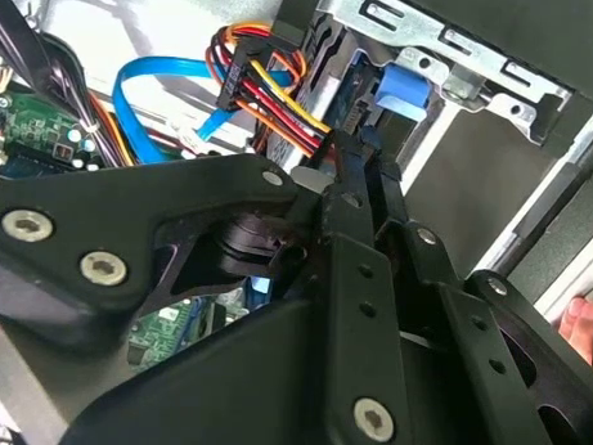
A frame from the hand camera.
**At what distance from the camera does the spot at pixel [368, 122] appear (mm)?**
It's about 171 millimetres away.

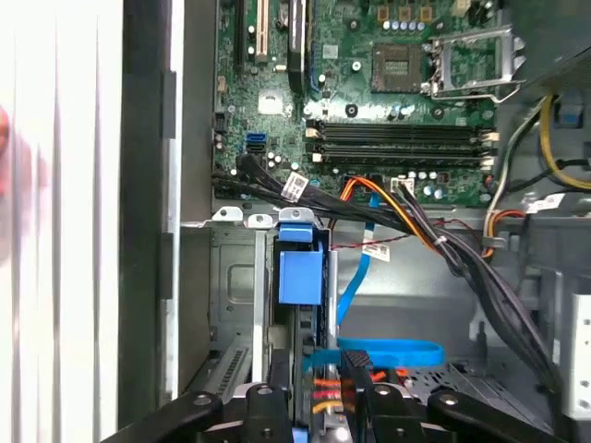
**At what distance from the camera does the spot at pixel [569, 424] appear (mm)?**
It's about 196 millimetres away.

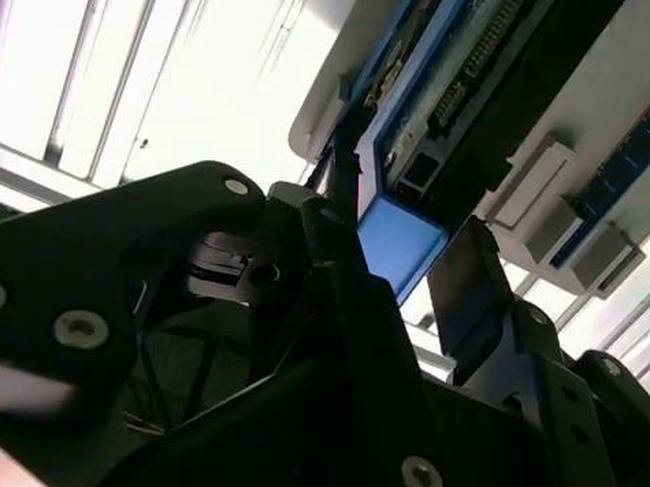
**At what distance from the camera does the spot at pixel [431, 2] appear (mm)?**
It's about 183 millimetres away.

